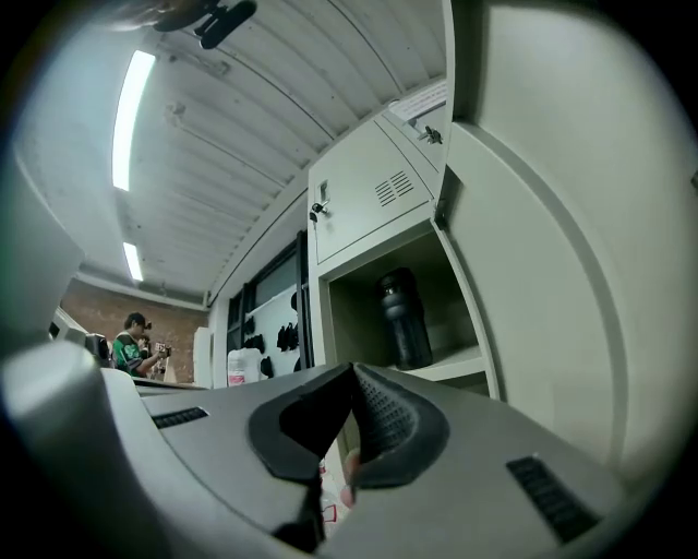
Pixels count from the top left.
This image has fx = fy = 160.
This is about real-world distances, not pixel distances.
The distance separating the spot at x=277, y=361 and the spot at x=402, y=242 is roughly 81.6 in.
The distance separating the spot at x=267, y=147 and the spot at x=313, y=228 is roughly 65.2 in.
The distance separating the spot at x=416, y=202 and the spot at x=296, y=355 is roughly 69.1 in.
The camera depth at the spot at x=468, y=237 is 6.9 in.
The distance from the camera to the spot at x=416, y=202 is 10.4 in.
